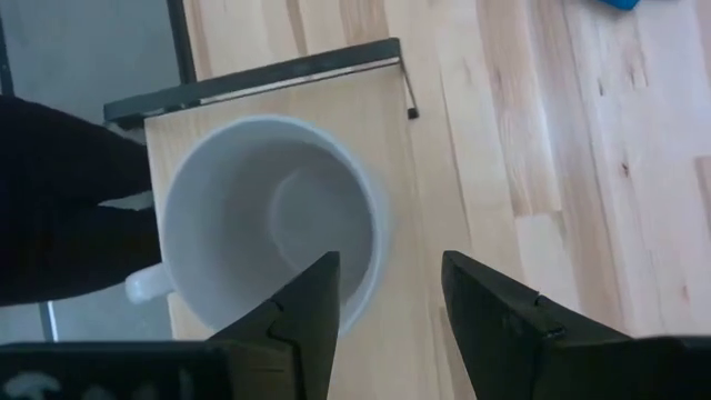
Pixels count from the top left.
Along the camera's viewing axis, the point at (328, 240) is 23.9 cm out.
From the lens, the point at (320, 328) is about 7.6 cm away.
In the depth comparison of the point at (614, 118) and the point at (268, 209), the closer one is the point at (268, 209).
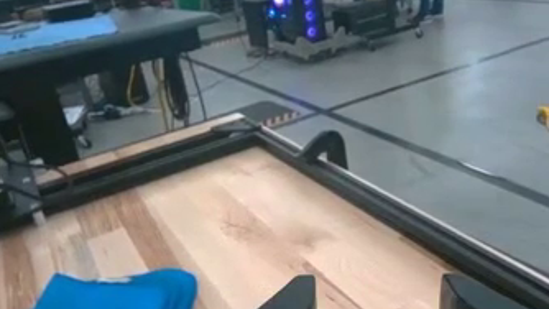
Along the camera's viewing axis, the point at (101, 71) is 108.5 cm out.
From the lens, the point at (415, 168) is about 271.9 cm away.
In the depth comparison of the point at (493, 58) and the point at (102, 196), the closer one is the point at (102, 196).
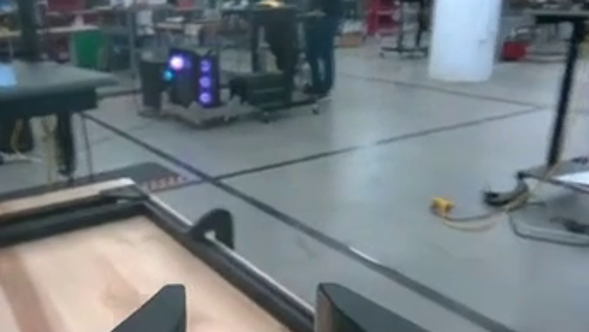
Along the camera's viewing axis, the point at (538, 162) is 419.4 cm out.
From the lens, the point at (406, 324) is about 8.7 cm away.
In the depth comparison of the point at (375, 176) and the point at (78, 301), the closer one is the point at (78, 301).
